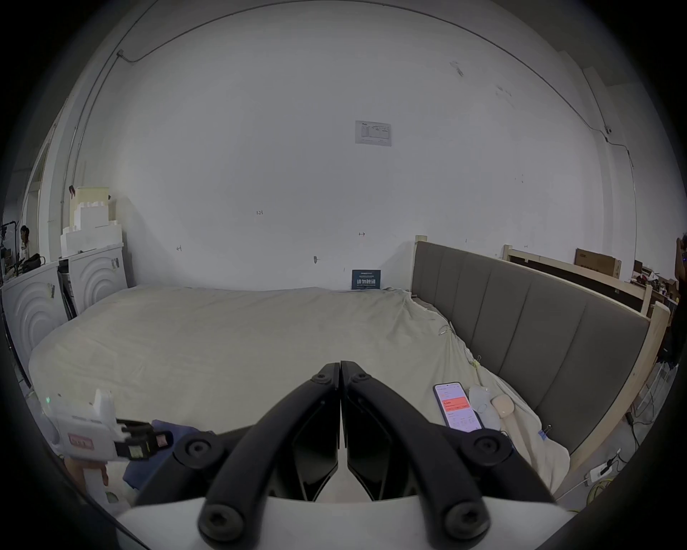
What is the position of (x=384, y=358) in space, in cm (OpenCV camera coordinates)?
(11.7, 24.1, 55.3)

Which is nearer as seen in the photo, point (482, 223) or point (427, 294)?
point (427, 294)

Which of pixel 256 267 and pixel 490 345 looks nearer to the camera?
pixel 490 345

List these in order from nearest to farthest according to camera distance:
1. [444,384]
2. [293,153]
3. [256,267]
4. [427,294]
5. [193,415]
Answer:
[193,415]
[444,384]
[427,294]
[293,153]
[256,267]

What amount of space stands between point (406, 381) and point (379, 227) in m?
0.91

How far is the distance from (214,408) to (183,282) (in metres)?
1.21

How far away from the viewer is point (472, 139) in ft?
3.40

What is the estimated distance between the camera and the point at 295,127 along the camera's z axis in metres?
0.99

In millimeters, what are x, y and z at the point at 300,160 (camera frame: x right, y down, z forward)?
(-251, -670, 1045)

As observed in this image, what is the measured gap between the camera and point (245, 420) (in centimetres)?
32.7

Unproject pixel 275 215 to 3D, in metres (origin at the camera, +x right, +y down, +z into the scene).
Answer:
(-0.399, -0.352, 1.115)

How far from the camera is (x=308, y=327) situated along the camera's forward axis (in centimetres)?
73.5

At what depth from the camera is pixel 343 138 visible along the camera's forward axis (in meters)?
1.03

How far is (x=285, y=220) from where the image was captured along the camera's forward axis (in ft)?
3.70

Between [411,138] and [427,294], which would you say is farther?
[411,138]

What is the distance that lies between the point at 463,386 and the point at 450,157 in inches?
51.85

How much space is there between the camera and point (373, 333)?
0.69 meters

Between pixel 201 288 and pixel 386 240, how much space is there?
1.21 metres

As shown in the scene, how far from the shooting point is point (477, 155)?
106.7 centimetres

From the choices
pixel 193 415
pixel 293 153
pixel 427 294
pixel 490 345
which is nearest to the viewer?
pixel 193 415

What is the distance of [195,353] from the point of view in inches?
19.63

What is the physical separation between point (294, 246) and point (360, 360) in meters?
0.82

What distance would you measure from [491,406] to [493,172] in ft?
4.98
